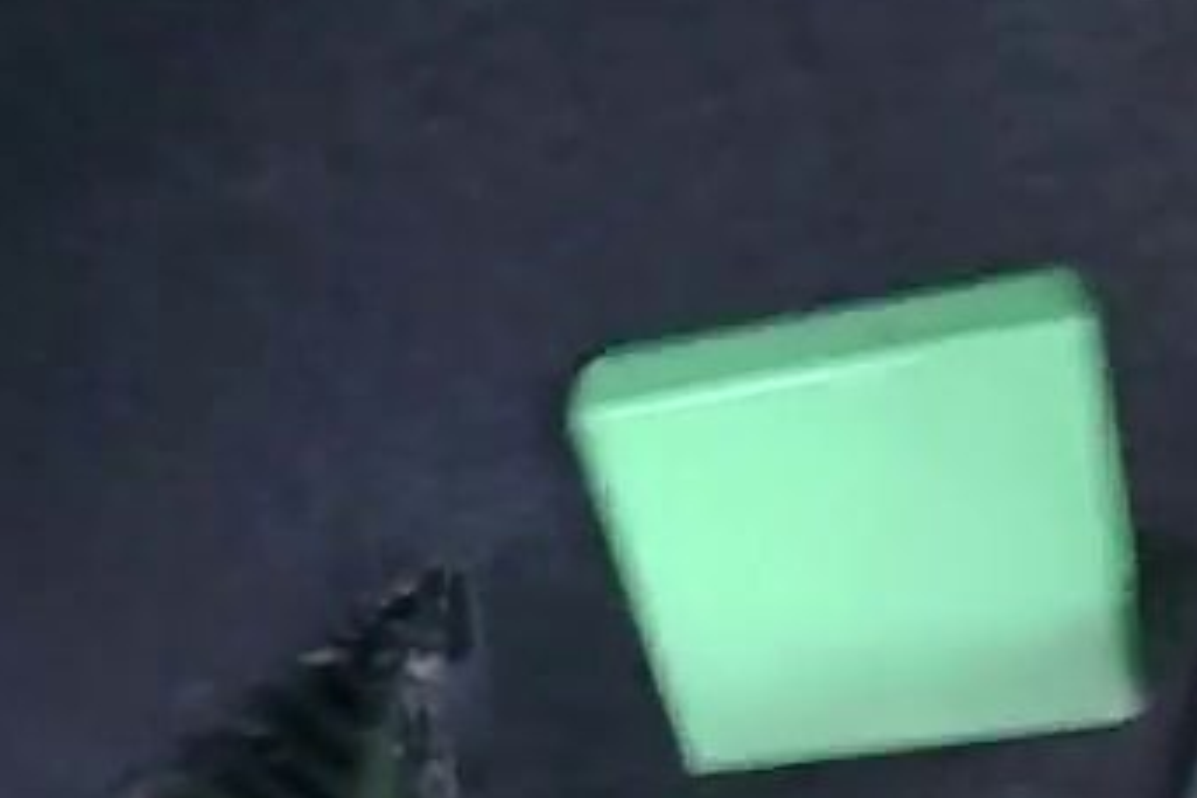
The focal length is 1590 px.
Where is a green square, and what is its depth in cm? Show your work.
Position in the image: (859, 509)
Edge pixels: (615, 563), (1124, 491)
Size in pixels = sqrt((1124 - 615)**2 + (563 - 491)**2) = 514 px
Actual size ~ 3.8 cm
Distance from the camera = focal length * actual size / size in pixels = 1590 * 3.8 / 514 = 11.8 cm
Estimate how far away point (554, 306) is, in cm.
12.1
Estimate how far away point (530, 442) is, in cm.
12.8
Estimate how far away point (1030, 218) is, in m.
0.11
